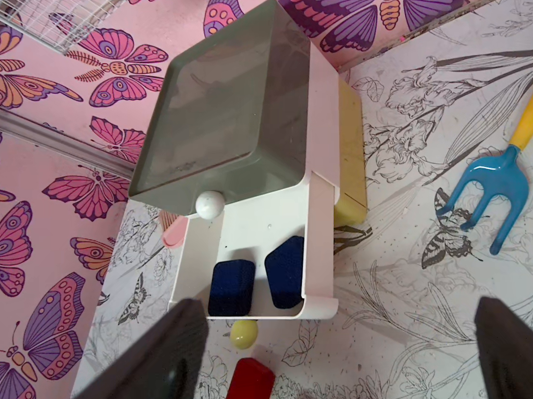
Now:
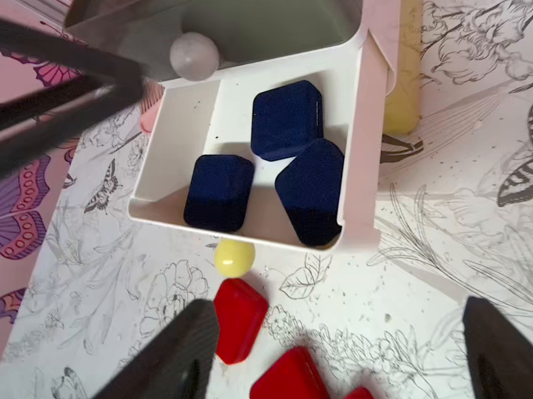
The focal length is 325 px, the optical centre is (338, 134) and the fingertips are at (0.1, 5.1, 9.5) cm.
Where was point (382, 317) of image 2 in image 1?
[356, 367]
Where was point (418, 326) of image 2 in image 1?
[380, 369]
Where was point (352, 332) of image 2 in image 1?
[336, 384]
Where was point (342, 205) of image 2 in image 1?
[304, 285]
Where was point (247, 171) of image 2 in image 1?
[250, 270]
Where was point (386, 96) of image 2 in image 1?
[334, 204]
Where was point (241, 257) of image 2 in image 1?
[248, 333]
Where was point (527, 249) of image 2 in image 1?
[443, 297]
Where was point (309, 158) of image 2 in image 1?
[287, 254]
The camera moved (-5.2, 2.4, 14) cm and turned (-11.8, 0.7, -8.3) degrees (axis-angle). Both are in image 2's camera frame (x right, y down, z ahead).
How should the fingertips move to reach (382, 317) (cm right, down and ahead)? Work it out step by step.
In image 1: (356, 367)
Lens distortion: small
Without the rotation = (356, 367) rotated by (11.8, -0.7, 8.3) degrees = (325, 278)
Shift in x = 325 - 382 = -57 px
Pixels from centre = 325 - 338 = -13 px
Depth = (focal length * move right - pixels from centre * move ahead) / shift = (325 * (-5.2) - (-13) * 14) / (-57) = (-1690 - (-182)) / (-57) = -1508 / (-57) = 26.5 cm
Right of the camera ≈ 3.6 cm
Down from the camera ≈ 14.0 cm
Offset = (right, down, depth) - fingertips = (3.6, 14.0, 26.5) - (0.1, 5.1, 9.5) = (3.5, 8.9, 17.0) cm
If I closed now, would that point be between the fingertips? no
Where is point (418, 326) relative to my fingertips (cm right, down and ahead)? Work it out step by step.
In image 1: (380, 369)
Lens distortion: small
Without the rotation = (380, 369) rotated by (11.8, -0.7, 8.3) degrees = (346, 282)
Shift in x = 346 - 418 = -72 px
Pixels from centre = 346 - 338 = 8 px
Depth = (focal length * move right - pixels from centre * move ahead) / shift = (325 * (-5.2) - 8 * 14) / (-72) = (-1690 - 112) / (-72) = -1802 / (-72) = 25.0 cm
Right of the camera ≈ 6.2 cm
Down from the camera ≈ 13.9 cm
Offset = (right, down, depth) - fingertips = (6.2, 13.9, 25.0) - (0.1, 5.1, 9.5) = (6.1, 8.8, 15.5) cm
If I closed now, would that point be between the fingertips? no
